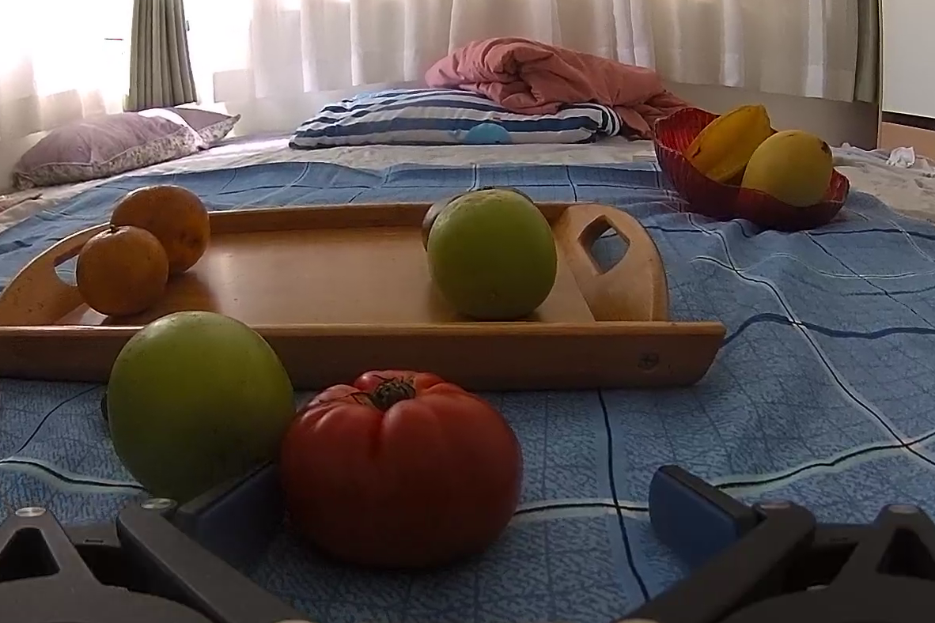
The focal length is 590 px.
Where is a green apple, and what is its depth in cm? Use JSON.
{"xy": [195, 402], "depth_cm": 14.3}
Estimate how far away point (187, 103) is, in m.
1.683
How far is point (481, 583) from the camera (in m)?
0.128
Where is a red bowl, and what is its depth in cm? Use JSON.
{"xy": [729, 193], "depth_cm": 49.8}
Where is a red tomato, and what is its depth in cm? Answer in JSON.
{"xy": [401, 466], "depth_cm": 12.8}
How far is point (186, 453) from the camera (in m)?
0.142
